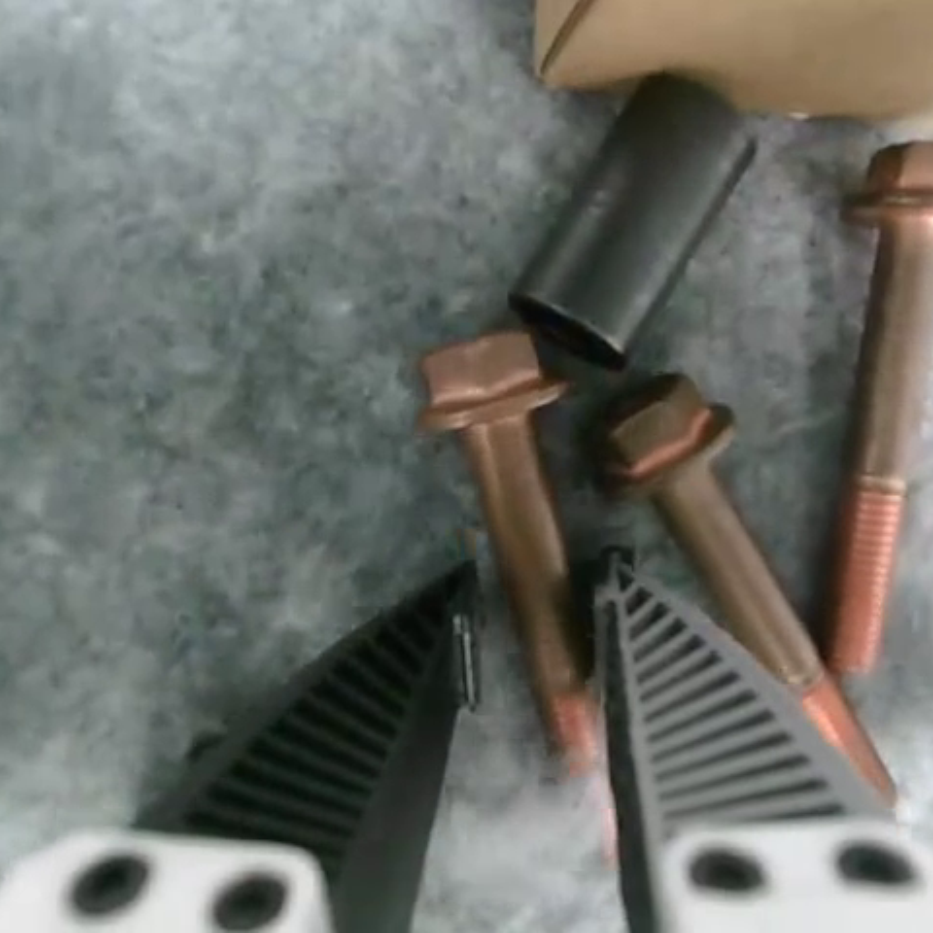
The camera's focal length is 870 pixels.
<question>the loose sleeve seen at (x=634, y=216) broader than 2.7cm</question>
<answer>No</answer>
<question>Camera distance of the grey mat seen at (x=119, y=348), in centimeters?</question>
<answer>It's about 10.7cm away.</answer>
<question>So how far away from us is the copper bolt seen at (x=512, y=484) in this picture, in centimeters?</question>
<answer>Depth: 11.0cm.</answer>
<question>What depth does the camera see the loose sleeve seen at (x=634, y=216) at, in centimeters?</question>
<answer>Estimated at 10.6cm.</answer>
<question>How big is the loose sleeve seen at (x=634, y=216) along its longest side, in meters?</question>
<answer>0.036m, roughly.</answer>
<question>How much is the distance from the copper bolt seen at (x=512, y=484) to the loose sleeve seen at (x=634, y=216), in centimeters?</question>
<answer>I'd say 3.6cm.</answer>
